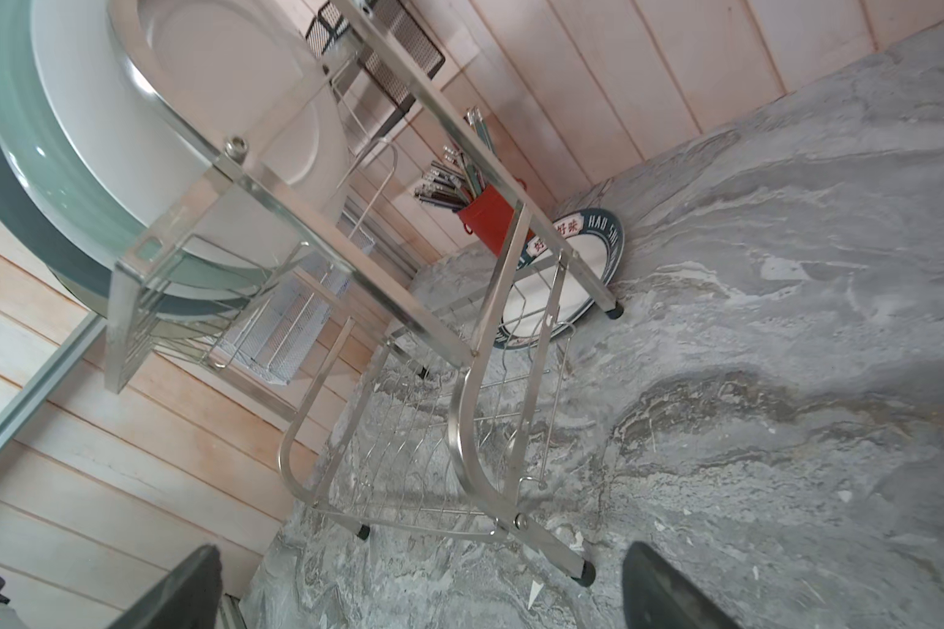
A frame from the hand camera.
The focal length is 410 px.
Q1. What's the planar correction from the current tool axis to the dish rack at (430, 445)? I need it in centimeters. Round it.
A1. Move 2 cm to the right and 27 cm down.

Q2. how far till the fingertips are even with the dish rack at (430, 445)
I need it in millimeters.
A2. 349 mm in the pointing direction.

